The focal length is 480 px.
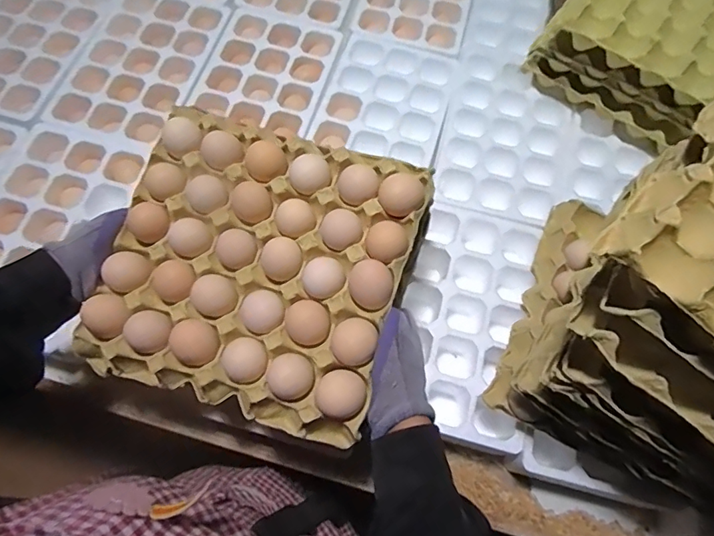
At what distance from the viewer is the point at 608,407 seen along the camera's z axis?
394mm

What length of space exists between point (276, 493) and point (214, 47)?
662 mm

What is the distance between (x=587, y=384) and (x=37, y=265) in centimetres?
48.3

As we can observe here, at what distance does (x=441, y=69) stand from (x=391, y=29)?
11.7 cm

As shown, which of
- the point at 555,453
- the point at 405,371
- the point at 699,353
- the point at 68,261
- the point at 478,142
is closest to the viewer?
the point at 699,353

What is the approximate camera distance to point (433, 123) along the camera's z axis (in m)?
0.719

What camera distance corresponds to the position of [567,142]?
0.725 m

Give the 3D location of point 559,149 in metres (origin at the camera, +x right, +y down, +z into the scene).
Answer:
(0.305, -0.178, 0.721)

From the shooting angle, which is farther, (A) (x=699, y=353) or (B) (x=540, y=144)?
(B) (x=540, y=144)

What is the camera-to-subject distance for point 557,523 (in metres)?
0.585

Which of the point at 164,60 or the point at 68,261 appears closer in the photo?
the point at 68,261

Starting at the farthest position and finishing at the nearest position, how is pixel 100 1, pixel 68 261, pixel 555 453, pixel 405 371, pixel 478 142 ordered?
pixel 100 1, pixel 478 142, pixel 555 453, pixel 68 261, pixel 405 371

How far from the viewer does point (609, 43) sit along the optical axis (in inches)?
24.39

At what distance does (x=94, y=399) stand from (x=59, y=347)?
100 millimetres

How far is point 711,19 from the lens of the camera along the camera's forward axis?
2.168ft

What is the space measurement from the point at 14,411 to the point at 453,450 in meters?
0.556

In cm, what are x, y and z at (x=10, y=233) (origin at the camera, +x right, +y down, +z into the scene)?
(-46.3, -4.7, 63.8)

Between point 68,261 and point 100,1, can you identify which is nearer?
point 68,261

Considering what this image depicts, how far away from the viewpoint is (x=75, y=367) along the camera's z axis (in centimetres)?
63.2

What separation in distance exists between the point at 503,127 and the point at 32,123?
27.38 inches

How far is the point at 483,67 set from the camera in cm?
77.2

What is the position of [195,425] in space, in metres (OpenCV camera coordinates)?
(-0.203, 0.197, 0.599)

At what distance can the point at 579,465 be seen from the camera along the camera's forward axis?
0.544 m
